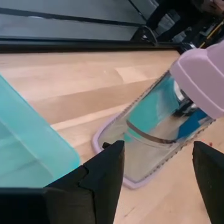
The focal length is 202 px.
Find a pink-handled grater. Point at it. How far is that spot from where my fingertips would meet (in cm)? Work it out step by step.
Where the fingertips would meet: pixel (158, 149), depth ≈ 11.0 cm
Pink-handled grater: pixel (188, 93), depth ≈ 20.9 cm
Ahead = object depth − fingertip depth = 20.9 − 11.0 = 9.9 cm
Right of the fingertips ≈ 4.1 cm
Down from the fingertips ≈ -4.0 cm
Straight-line distance = √(ahead² + right² + down²) = √(9.9² + 4.1² + (-4.0)²) = 11.4 cm
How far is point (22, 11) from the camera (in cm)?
170.5
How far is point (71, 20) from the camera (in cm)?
203.0
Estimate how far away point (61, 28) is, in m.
1.880
